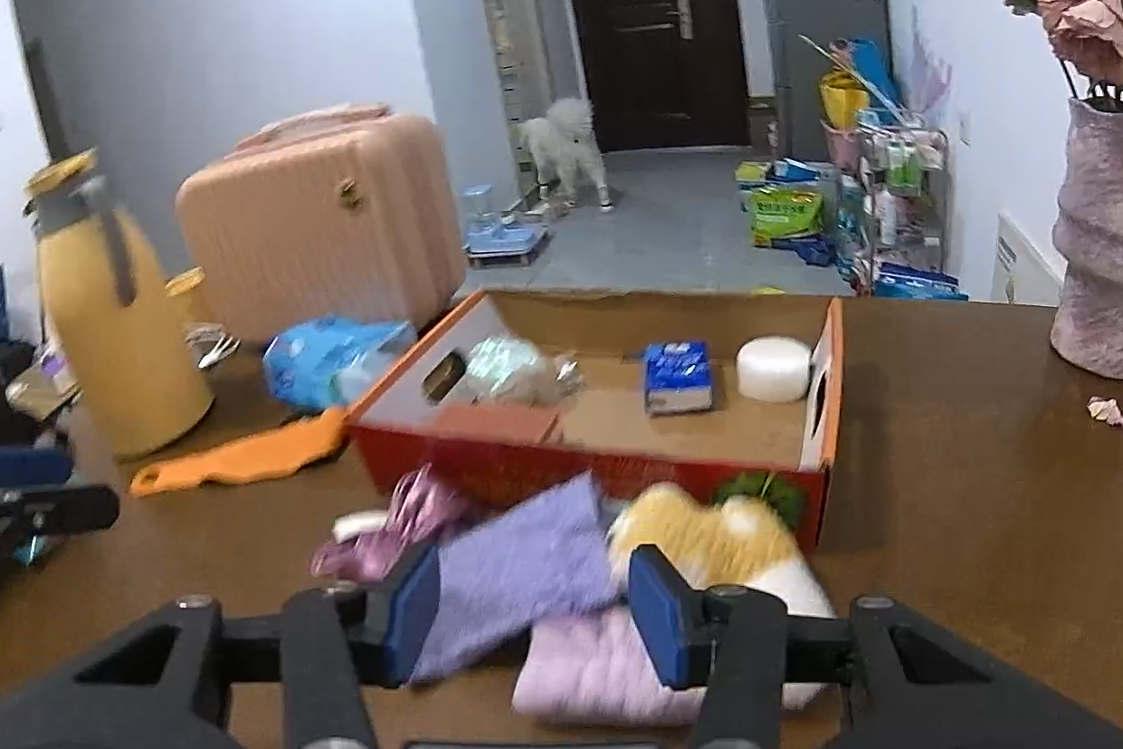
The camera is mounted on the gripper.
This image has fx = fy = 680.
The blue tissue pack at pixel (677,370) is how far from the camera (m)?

Approximately 0.532 meters.

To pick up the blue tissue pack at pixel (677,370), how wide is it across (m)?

Around 0.055 meters, I'd say.

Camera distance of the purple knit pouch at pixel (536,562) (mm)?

The purple knit pouch at pixel (536,562) sits about 346 millimeters away.

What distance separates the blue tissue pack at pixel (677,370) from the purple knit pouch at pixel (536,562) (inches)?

~9.6 inches

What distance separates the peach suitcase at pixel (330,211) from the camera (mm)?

I'd estimate 639 millimeters.

